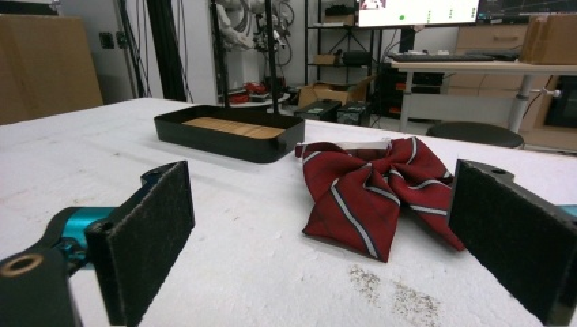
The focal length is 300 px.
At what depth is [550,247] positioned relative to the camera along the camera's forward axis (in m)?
0.062

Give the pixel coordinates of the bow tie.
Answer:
(370, 185)

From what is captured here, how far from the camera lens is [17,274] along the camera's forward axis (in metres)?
0.050

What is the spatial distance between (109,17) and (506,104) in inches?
96.22

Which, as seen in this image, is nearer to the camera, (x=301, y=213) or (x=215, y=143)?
(x=301, y=213)

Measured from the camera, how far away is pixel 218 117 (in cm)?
46.8

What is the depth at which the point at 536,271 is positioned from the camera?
0.066m

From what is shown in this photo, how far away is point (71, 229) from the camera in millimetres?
68

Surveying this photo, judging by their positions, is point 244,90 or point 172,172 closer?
point 172,172

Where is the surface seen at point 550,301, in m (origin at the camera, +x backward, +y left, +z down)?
(-0.062, -0.055, 0.029)

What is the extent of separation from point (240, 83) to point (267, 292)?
121.34 inches

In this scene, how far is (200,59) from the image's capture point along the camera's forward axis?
238.5 centimetres

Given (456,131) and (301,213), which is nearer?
(301,213)

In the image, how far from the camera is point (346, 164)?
10.02 inches

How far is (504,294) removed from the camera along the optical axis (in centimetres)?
15.9

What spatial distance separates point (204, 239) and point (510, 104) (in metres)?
1.921

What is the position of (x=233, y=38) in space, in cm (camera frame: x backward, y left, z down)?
(-272.2, 50.6, -114.4)

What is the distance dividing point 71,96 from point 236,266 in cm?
199.9
